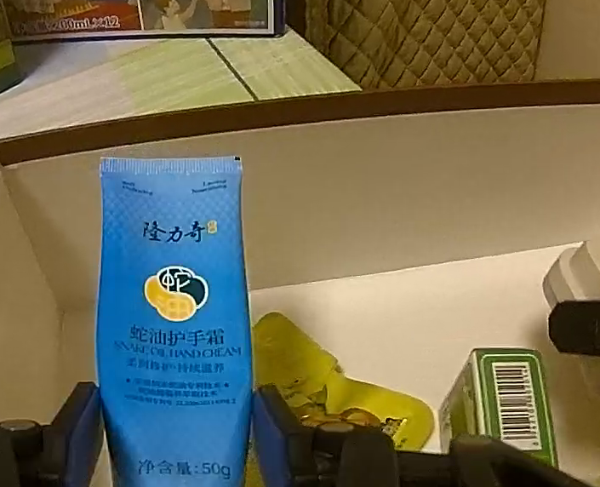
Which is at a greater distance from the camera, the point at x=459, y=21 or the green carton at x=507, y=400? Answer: point at x=459, y=21
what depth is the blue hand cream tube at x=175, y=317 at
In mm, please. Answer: 162
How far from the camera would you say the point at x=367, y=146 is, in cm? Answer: 25.9
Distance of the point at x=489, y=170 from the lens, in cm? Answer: 28.6
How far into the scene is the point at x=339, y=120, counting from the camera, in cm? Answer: 24.6
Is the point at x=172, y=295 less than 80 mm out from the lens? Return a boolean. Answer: False
